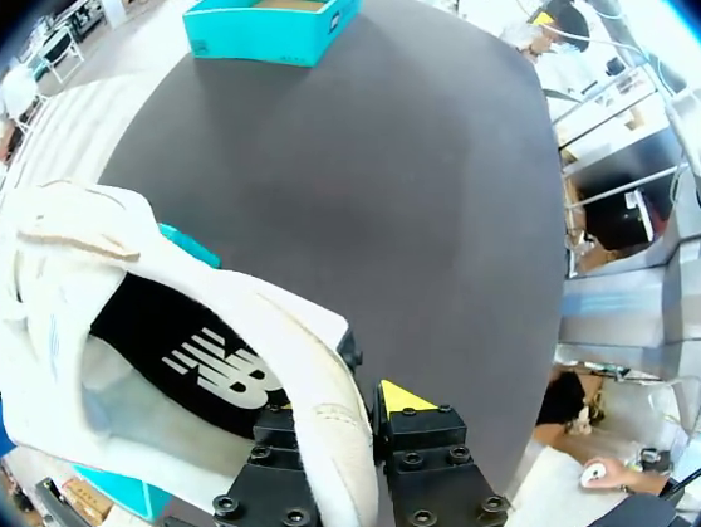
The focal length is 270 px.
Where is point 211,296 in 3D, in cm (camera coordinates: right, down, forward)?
(-4.7, 1.0, 8.0)

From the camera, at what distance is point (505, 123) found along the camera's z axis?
49.3 centimetres

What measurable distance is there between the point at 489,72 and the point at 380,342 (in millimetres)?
767

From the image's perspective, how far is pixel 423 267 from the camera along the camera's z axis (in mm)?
389

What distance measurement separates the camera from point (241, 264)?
0.343 meters

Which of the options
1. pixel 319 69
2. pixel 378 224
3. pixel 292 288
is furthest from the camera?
pixel 319 69

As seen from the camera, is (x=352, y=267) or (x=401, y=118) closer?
(x=352, y=267)

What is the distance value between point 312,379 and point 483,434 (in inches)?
18.41

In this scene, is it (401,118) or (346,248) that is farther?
(401,118)

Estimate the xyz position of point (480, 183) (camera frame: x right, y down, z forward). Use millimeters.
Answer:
(241, -154, 440)

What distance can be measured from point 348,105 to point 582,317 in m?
0.860

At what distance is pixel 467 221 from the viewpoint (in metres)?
0.418

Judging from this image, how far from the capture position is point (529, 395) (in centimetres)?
39.0

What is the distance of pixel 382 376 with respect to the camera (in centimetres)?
35.1

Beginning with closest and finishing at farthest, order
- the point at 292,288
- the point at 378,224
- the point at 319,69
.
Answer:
the point at 292,288, the point at 378,224, the point at 319,69

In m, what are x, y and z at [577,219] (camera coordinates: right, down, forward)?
(1.797, -0.391, 1.527)

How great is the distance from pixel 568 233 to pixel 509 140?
1590 mm

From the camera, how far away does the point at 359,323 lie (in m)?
0.358

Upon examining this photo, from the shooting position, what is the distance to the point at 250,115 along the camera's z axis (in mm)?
384

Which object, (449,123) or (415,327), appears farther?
(449,123)

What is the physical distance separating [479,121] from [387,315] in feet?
1.518

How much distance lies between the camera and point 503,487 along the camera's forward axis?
13.67 inches

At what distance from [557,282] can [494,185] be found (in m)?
0.251
